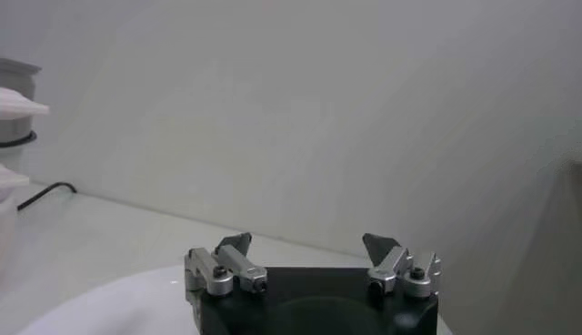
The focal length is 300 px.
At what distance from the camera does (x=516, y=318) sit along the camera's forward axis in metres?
0.56

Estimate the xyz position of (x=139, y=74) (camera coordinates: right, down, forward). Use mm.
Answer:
(-289, -176, 551)

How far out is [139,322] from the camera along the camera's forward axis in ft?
0.95

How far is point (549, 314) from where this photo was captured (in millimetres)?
558

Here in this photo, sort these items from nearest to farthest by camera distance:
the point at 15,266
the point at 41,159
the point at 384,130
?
the point at 15,266
the point at 384,130
the point at 41,159

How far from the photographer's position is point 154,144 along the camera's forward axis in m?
0.56

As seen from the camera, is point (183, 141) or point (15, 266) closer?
point (15, 266)

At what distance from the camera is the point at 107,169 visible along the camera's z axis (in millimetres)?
574

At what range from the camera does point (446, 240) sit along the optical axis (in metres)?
0.55

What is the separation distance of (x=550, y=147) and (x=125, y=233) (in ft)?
2.40

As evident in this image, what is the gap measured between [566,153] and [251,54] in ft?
1.90

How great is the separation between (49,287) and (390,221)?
0.50 m

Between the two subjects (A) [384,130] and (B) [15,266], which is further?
(A) [384,130]

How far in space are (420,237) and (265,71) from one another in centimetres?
41.7

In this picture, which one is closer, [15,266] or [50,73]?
[15,266]

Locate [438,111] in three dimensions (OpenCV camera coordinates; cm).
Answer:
(25.2, -10.0, 51.6)

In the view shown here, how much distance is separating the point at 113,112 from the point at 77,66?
0.11m

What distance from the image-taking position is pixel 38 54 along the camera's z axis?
55.8 cm

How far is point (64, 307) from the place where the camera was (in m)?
0.26

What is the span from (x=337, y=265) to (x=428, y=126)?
29.2 cm

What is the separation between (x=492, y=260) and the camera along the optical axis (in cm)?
55.1

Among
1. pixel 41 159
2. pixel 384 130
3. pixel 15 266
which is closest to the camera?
pixel 15 266

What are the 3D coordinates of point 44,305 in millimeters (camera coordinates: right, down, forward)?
(-250, 136, 296)
